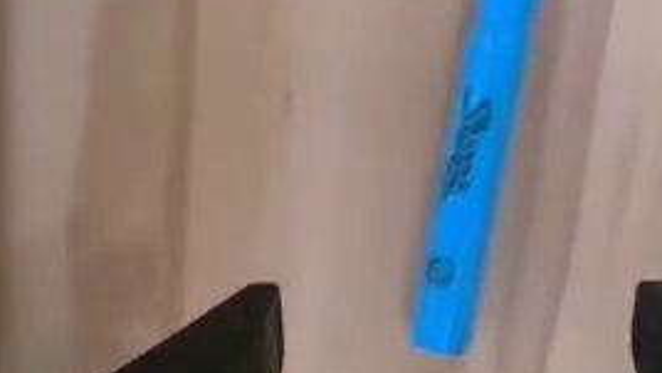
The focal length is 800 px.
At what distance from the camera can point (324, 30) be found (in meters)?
0.22

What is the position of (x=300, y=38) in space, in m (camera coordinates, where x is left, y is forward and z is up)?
(0.008, 0.218, 0.040)

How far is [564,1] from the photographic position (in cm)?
21.2

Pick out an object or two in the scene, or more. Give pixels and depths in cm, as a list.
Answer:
- blue marker (465, 203): 21.4 cm

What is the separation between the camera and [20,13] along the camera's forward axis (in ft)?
0.72

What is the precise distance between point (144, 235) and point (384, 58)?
85 millimetres

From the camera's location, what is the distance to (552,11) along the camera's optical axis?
0.698 feet

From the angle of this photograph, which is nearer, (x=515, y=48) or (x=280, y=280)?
(x=515, y=48)

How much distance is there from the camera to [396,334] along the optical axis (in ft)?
0.78

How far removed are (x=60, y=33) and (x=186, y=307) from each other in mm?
84

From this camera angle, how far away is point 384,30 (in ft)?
0.71

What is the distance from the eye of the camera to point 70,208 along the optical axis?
0.23 metres

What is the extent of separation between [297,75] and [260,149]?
2.3 centimetres

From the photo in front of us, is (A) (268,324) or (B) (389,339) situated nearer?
(A) (268,324)

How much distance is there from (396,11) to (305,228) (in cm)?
6.6

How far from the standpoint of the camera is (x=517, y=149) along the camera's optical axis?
22.2 centimetres

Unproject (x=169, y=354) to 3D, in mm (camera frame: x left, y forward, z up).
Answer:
(16, 84, -17)
